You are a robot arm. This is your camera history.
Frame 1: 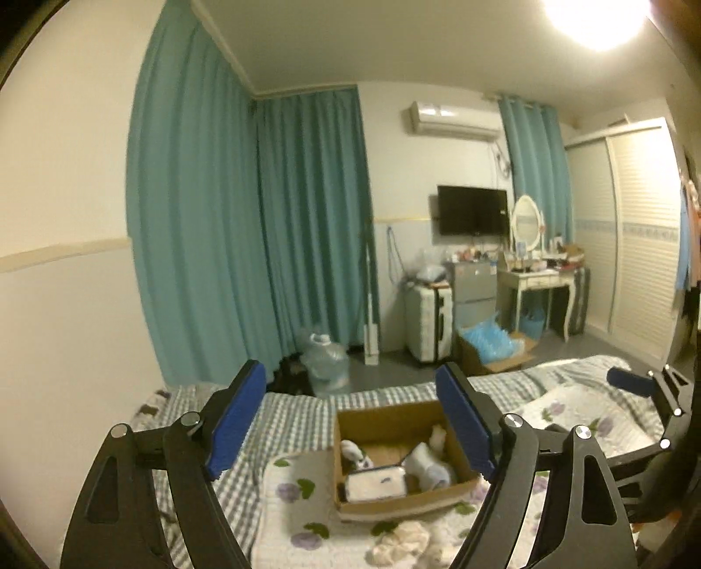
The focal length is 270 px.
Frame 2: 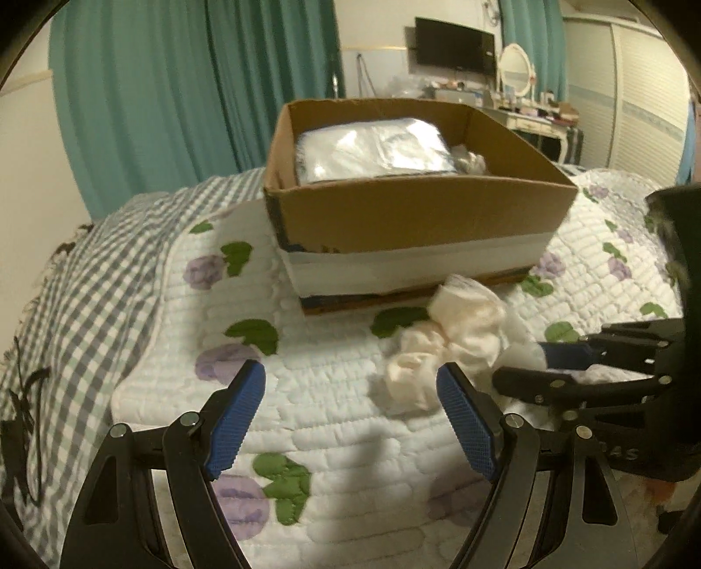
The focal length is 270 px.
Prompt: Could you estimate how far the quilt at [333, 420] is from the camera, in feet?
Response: about 0.5 feet

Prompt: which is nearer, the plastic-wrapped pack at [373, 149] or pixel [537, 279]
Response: the plastic-wrapped pack at [373, 149]

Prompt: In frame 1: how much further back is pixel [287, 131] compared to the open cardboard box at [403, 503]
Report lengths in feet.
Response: about 5.7 feet

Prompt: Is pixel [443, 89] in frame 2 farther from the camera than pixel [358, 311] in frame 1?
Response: no

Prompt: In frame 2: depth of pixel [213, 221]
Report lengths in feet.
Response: about 0.9 feet

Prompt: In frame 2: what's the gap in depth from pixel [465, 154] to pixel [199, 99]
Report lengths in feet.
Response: about 2.8 feet

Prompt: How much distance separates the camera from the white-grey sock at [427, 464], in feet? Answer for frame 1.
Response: about 1.3 feet

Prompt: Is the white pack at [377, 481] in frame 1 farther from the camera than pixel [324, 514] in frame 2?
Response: yes

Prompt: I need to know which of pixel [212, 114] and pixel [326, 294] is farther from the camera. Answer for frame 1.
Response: pixel [326, 294]

